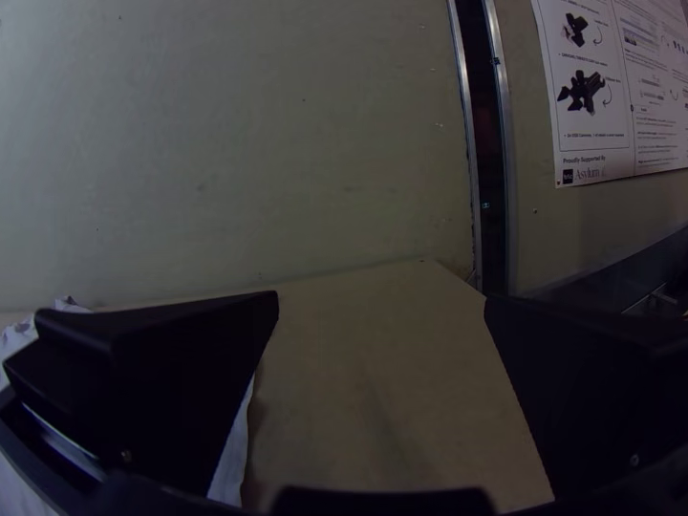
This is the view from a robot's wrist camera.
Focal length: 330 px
| the spot at [200, 143] distance from viewpoint (cm) | 49.9 |
| camera depth of the spot at [588, 100] (cm) | 54.5 |
| farthest of the spot at [389, 475] and the spot at [254, 204] | spot at [254, 204] |
| the spot at [548, 159] camera distance (cm) | 57.7 |
| the spot at [118, 284] camera range (cm) | 54.1 |
